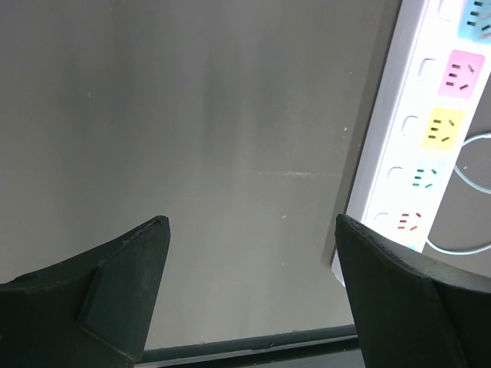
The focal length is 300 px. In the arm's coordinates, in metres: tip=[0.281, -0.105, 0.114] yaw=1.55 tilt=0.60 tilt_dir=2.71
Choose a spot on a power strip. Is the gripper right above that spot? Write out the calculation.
Power strip: at (437, 69)
Going straight down, the gripper lands at: (220, 169)
Offset right in the picture ~ 0.163 m
Offset up in the picture ~ 0.074 m
Picture right, in the arm's axes = (cos(yaw), sin(yaw)) = (cos(1.55), sin(1.55)) = (0.021, 1.000)
Picture up, in the arm's axes = (-sin(yaw), cos(yaw)) = (-1.000, 0.021)
Move = offset right * picture right + offset up * picture up = 0.163 * (0.021, 1.000) + 0.074 * (-1.000, 0.021) = (-0.071, 0.165) m
Goal = tip + move = (0.281, -0.105) + (-0.071, 0.165) = (0.210, 0.060) m
Distance to move = sqrt((-0.071)**2 + 0.165**2) = 0.180 m
Lined up (within 0.02 m)? 0.180 >= 0.02, so no
